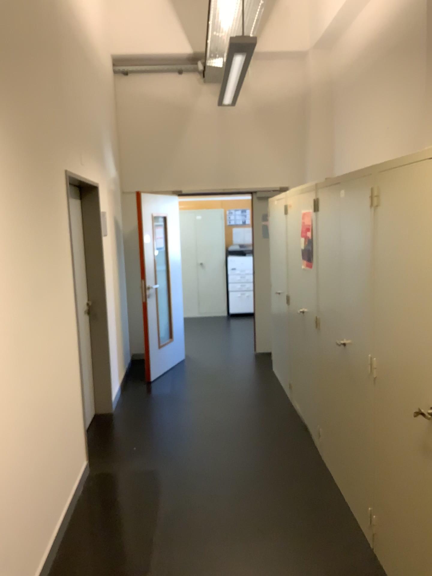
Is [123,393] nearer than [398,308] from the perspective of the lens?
No

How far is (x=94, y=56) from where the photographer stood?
4180 millimetres

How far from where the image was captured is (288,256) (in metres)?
4.20

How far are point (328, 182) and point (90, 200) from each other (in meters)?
2.15

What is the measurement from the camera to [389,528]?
2154 millimetres

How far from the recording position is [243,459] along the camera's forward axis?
3379mm

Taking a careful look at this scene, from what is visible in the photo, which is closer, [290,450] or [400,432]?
[400,432]

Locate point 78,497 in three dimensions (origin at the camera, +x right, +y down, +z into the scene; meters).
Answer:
(-0.84, 1.33, 2.97)

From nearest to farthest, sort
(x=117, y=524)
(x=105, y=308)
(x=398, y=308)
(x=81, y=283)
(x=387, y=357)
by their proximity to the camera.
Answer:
(x=398, y=308)
(x=387, y=357)
(x=117, y=524)
(x=81, y=283)
(x=105, y=308)

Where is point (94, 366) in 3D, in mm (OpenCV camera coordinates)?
(-1043, 736, 4168)

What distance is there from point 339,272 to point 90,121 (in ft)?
7.93

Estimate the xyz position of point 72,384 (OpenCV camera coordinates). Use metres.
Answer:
(-0.88, 0.63, 2.96)

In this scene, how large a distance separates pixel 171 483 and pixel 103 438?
0.91 m

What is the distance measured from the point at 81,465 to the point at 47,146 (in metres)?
1.99

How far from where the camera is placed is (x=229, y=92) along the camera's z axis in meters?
3.92

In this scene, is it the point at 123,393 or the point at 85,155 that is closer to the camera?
the point at 85,155

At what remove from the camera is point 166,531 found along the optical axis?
8.62ft

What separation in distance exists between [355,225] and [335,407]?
1.19m

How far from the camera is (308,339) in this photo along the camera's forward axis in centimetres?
363

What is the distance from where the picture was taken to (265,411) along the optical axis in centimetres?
423

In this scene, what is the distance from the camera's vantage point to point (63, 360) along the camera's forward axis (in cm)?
276

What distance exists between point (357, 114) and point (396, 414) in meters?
3.42

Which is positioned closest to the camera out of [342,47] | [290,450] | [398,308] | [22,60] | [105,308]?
[398,308]
